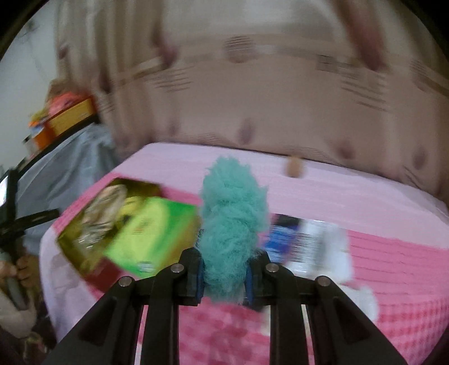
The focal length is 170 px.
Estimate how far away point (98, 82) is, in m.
0.47
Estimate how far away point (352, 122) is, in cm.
30.0
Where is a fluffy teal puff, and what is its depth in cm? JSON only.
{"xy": [234, 212], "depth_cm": 8.2}
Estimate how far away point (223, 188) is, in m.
0.09
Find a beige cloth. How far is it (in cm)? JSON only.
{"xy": [264, 75], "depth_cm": 35.0}
